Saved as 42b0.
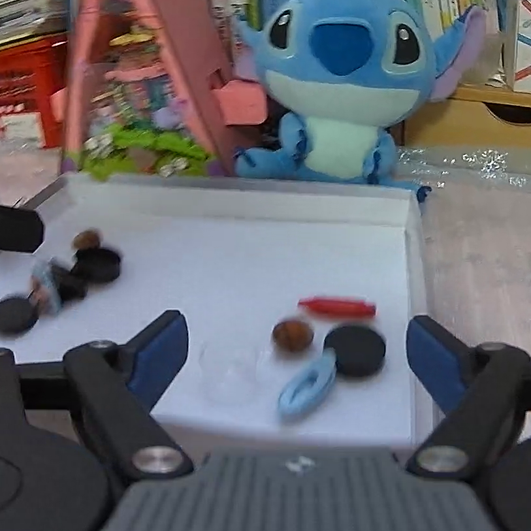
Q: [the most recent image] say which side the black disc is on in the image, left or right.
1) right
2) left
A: 1)
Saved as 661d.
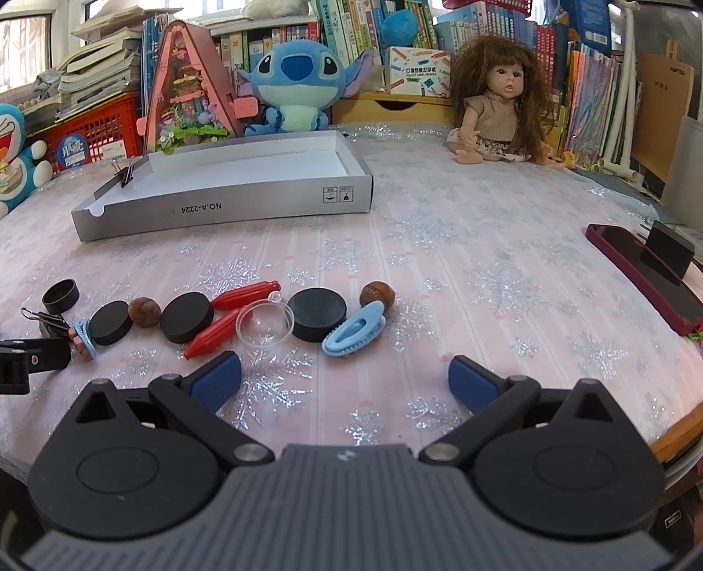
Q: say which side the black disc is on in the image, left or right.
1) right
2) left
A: 2)
